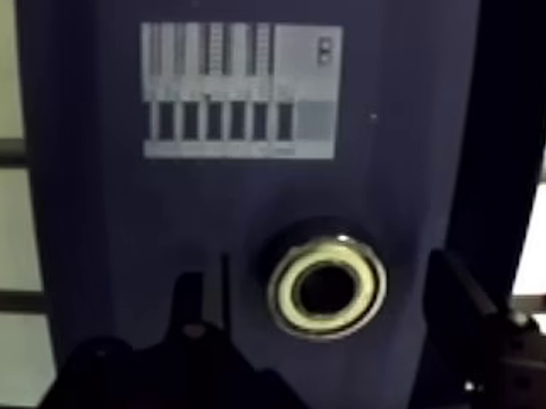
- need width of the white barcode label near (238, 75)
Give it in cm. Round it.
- Width-wise, the white barcode label near (238, 75) comes in at 3 cm.
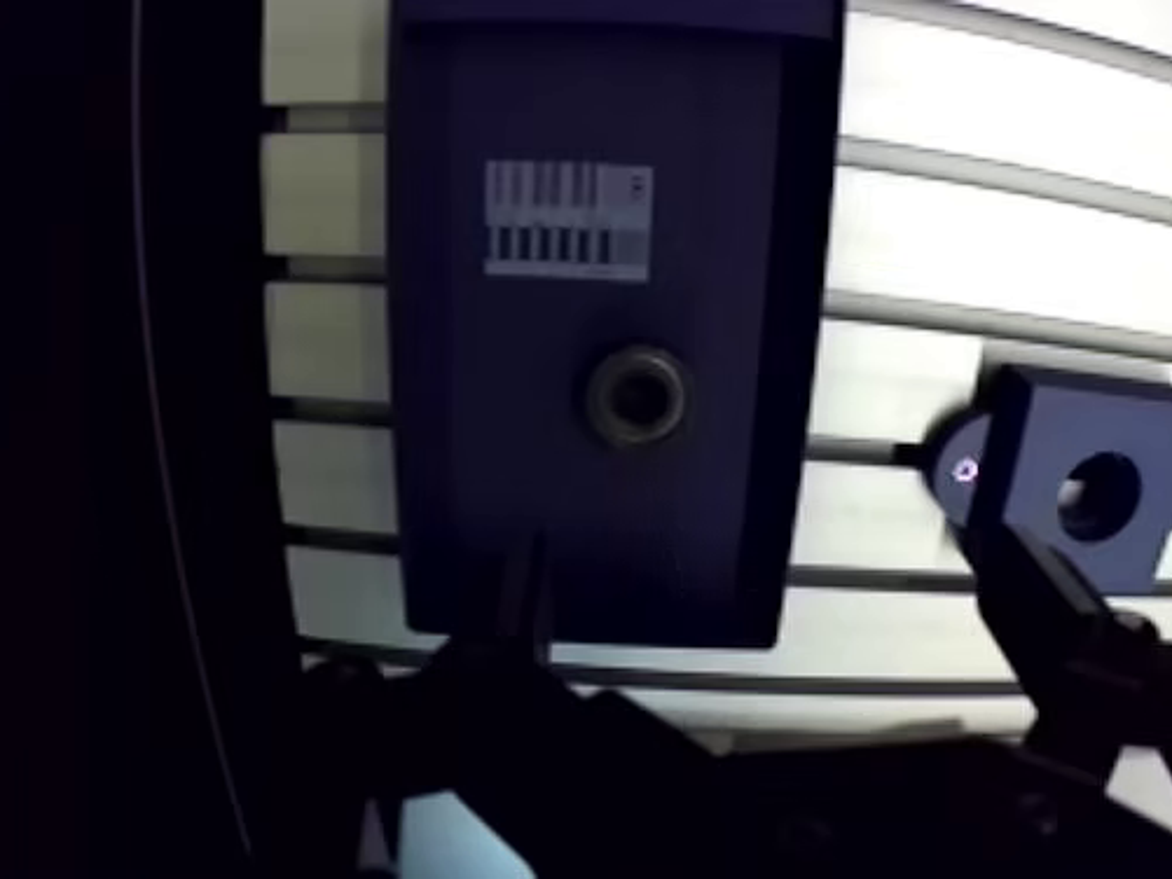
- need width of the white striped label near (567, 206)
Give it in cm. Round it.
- Width-wise, the white striped label near (567, 206) comes in at 4 cm.
